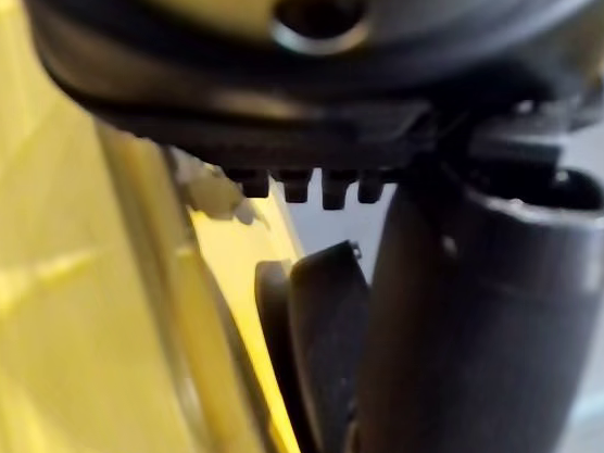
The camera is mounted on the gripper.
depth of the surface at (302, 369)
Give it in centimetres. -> Estimated at 7.5 cm.
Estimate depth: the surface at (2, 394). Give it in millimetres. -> About 88 mm.
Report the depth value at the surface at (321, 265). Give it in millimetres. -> That's 81 mm.
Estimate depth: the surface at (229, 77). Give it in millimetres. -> It's 45 mm away.
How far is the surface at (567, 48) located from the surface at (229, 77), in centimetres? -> It comes to 4.6 cm.
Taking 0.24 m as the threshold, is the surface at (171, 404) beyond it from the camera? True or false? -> false
